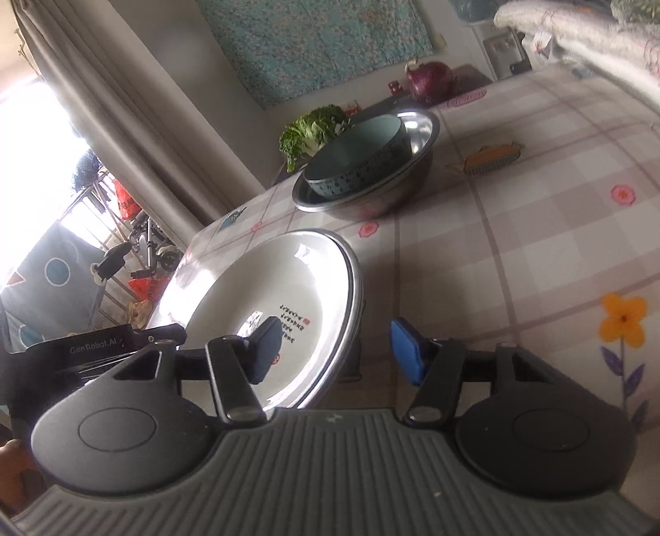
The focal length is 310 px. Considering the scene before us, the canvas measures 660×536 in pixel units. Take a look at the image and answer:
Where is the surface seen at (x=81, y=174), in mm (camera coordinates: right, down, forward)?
(-1935, -585, 1710)

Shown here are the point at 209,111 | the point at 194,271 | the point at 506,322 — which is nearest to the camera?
the point at 506,322

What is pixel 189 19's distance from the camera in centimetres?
148.5

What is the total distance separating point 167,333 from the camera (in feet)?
0.666

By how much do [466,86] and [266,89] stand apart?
175.0 cm

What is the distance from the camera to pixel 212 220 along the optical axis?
5.453ft

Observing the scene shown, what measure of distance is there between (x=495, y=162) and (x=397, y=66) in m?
1.819

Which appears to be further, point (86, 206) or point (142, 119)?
point (86, 206)

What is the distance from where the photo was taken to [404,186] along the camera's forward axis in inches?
10.06

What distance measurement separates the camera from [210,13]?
149.1 centimetres

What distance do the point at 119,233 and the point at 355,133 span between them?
2.591 m

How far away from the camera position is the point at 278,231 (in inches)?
15.51

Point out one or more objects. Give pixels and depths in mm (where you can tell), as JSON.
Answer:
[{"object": "metal bowl", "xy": [413, 173], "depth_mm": 250}, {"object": "orange flower", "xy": [623, 320]}, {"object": "blue bowl", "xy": [359, 161]}]

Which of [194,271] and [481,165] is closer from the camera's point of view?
[481,165]

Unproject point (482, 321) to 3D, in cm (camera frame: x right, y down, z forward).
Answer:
(8.6, 4.1, 16.0)

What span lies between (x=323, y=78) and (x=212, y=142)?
0.823m

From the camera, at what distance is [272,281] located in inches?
9.73

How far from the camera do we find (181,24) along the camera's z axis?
1416 millimetres
